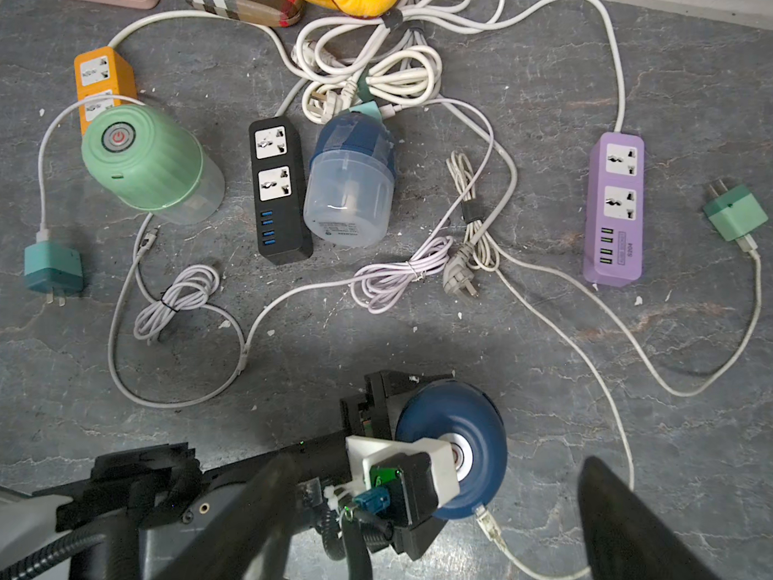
The camera is separated from the black power strip by 41 cm.
Compared with the fingertips, the black power strip sits off to the side by 18 cm left.
